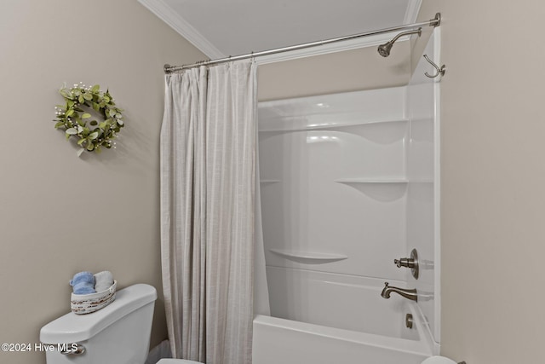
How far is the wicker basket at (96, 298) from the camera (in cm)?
112.8
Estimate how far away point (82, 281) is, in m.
1.16
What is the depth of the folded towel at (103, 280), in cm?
122.0
